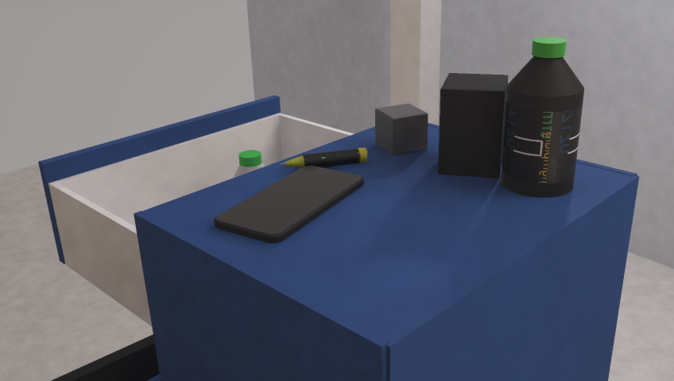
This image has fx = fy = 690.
From where the camera is, is the phone located at x=288, y=204 the more distant one compared to the marker located at x=330, y=158?
no
Next: the point at x=274, y=221 or the block located at x=401, y=128, which is closer to the camera?
the point at x=274, y=221
Estimate how far from the lens the box located at x=472, y=125 is. In centimetres, please.
69.2 centimetres
Which sits further from the lens, the point at x=162, y=167 or the point at x=180, y=348?
the point at x=162, y=167
